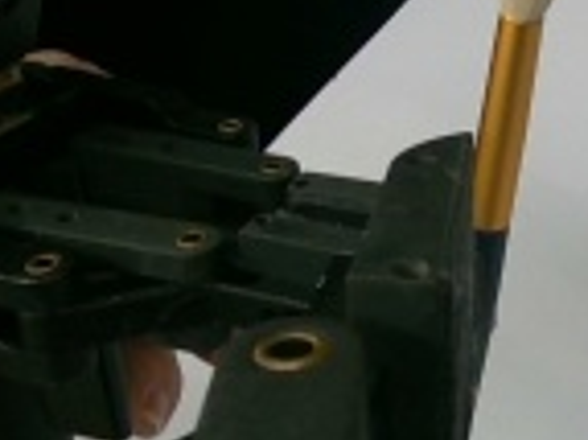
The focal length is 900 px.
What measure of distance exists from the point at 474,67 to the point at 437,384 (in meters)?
0.418

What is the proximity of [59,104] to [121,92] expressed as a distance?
1.4cm

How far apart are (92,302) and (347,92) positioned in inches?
16.42

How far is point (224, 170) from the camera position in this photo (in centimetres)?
18.3

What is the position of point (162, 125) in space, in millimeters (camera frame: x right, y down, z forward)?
(-27, -20, 202)

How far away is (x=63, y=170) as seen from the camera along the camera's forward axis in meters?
0.191

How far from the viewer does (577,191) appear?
36.1 cm

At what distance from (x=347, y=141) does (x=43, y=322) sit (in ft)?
1.253

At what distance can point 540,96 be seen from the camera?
1.369 ft

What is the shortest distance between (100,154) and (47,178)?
11 mm

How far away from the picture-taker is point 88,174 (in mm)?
192

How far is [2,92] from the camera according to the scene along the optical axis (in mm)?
201

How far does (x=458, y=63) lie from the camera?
485mm

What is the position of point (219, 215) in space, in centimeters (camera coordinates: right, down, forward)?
(-1.4, -0.1, 18.8)

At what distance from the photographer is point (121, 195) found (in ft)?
0.631

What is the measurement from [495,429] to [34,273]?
21.8cm

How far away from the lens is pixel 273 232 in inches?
6.07

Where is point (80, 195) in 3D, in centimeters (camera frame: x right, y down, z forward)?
(-4.1, -0.5, 19.4)
